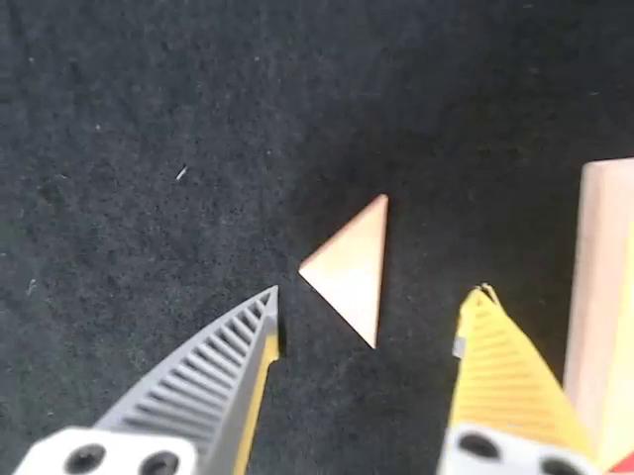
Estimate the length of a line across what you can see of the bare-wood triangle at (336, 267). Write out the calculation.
Real span ≈ 2.6 cm
Edges: (300, 264), (382, 271)
Span in pixels = sqrt((382 - 300)^2 + (271 - 264)^2) = 82 px
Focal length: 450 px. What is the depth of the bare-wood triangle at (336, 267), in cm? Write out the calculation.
Depth = focal length * real span / span in pixels = 450 * 2.6 / 82 = 14.3 cm
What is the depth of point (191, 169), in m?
0.13
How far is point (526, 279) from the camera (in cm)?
14.2
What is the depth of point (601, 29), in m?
0.12
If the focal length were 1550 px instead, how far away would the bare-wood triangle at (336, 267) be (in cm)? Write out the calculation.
Depth = focal length * real span / span in pixels = 1550 * 2.6 / 82 = 49.1 cm
